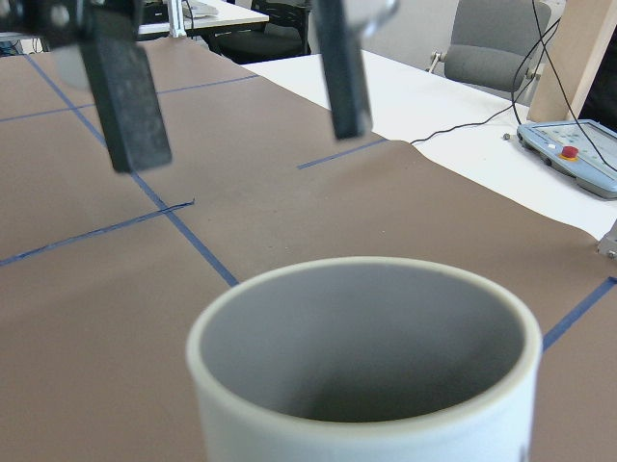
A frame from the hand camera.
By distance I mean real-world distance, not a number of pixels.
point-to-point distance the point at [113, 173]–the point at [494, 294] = 0.607 m
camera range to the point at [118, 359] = 0.375 m
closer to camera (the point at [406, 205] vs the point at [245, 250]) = the point at [245, 250]
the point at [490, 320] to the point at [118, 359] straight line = 0.339 m
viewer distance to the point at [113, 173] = 0.627 m
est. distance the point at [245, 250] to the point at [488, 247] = 0.287 m
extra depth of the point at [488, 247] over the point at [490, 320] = 0.408 m
